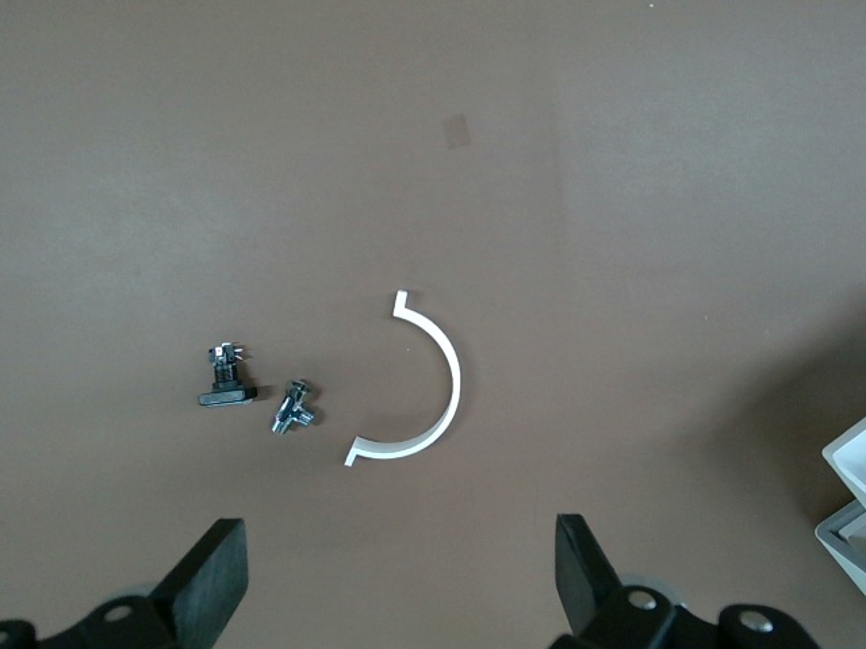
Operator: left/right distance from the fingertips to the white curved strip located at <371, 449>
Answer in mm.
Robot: 60 millimeters left.
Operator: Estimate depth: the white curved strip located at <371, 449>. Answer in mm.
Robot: 557 millimeters.
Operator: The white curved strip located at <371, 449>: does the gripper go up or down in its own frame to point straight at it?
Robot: Down.
